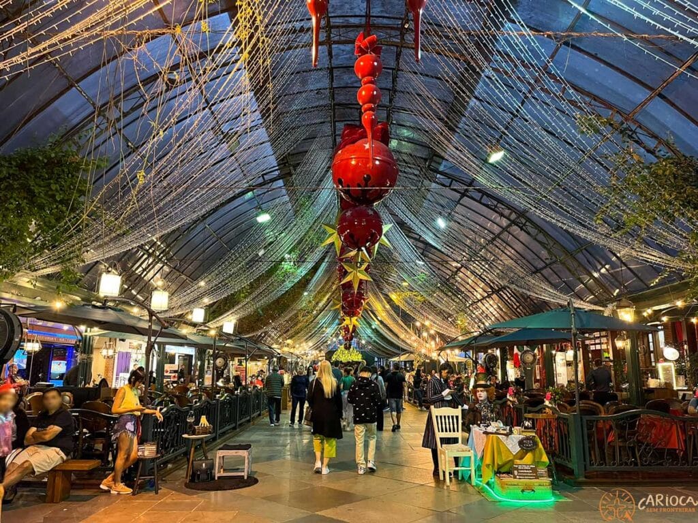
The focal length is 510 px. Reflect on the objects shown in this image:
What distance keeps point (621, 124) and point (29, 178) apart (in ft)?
24.5

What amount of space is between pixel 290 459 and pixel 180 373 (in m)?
12.7

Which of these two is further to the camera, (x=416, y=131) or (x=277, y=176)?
(x=277, y=176)

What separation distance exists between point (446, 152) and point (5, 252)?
655 cm

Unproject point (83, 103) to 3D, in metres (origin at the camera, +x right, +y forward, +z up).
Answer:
(-4.09, 7.88, 2.43)

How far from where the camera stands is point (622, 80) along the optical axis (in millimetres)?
7777

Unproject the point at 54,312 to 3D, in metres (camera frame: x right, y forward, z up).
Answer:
(-4.16, 7.24, -0.73)

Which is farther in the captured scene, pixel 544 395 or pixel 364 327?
pixel 364 327

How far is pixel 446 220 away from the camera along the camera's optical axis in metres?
15.7

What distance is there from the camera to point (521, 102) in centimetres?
841

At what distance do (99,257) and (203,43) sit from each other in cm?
379

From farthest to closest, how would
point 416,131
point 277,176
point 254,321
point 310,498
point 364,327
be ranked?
point 364,327 → point 254,321 → point 277,176 → point 416,131 → point 310,498

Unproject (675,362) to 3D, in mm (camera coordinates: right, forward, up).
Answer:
(8283, 12984, -2571)

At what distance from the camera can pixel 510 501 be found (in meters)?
5.30

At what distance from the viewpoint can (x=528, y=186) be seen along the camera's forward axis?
802 cm

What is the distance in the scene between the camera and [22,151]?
618cm

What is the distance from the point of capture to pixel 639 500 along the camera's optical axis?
5.28m

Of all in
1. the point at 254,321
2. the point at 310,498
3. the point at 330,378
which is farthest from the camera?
the point at 254,321

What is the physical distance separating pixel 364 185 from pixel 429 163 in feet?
37.4

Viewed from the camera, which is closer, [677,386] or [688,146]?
[688,146]

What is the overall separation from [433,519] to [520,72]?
6.49 m

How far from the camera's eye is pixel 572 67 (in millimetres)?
8156

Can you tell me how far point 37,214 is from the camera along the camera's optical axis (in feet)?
19.8
